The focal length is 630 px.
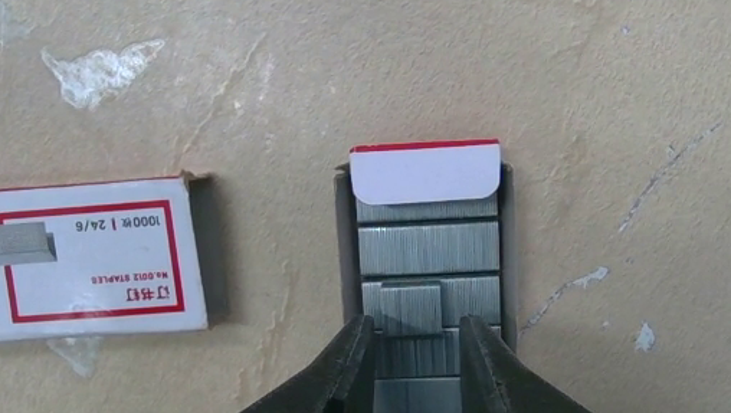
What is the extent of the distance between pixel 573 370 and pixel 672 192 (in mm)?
53

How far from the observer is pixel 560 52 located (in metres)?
0.154

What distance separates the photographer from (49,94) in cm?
16.9

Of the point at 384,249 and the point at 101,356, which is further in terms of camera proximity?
the point at 101,356

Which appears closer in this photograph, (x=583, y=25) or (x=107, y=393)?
(x=583, y=25)

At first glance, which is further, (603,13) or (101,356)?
(101,356)

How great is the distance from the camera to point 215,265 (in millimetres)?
167

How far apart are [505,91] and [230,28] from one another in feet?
0.229

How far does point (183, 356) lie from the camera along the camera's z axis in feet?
0.556

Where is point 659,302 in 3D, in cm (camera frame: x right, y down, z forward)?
(7.6, 2.5, 15.4)

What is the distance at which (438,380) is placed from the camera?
15.1 centimetres

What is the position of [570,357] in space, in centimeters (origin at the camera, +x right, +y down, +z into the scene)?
(5.4, 4.0, 15.8)

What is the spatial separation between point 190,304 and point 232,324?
0.062ft

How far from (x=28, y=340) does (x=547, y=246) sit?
0.430ft

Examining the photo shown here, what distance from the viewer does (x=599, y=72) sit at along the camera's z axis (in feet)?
0.501

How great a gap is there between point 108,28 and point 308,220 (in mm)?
69

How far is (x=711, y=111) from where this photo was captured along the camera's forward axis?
15.0 cm

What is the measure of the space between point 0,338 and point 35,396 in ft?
0.086

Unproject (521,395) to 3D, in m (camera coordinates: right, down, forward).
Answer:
(0.024, 0.028, 0.091)

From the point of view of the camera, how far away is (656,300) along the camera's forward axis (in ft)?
0.506

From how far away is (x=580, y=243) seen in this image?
15.6 cm
